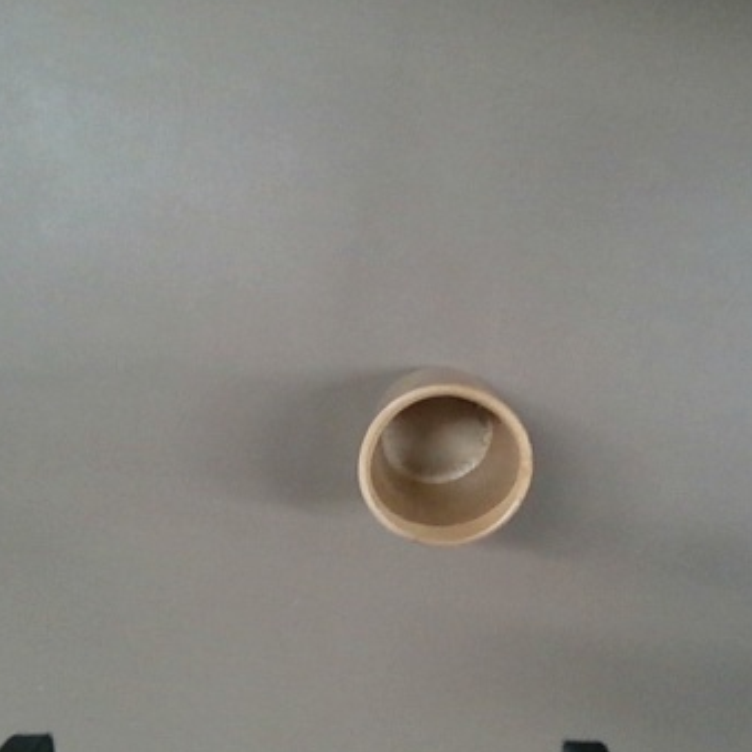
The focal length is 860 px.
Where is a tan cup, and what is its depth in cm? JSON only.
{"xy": [444, 455], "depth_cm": 52.2}
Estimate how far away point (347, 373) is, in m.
0.53
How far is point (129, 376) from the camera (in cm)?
54.0
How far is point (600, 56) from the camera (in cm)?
49.3
